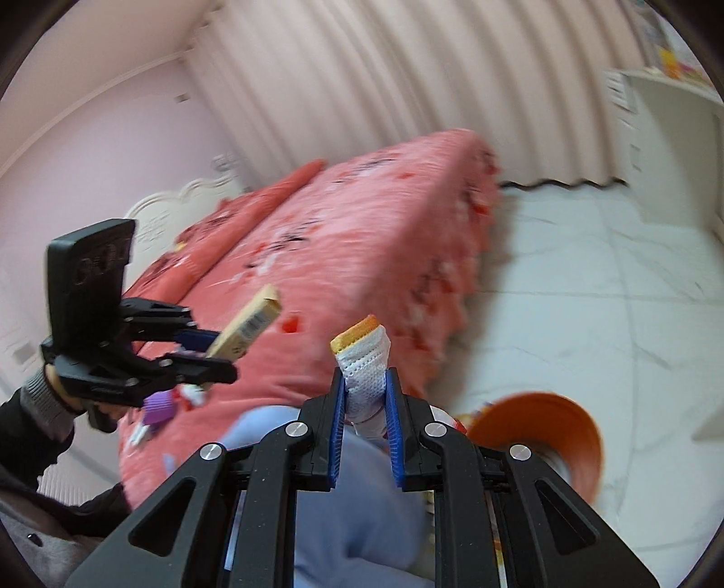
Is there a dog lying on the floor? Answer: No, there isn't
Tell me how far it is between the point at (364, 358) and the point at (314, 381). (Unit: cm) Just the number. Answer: 31.5
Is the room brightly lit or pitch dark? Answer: Brightly lit
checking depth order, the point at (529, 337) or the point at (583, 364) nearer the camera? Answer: point at (583, 364)
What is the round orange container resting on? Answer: It is resting on the pale tiled floor.
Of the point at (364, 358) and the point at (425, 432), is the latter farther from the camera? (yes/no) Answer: No
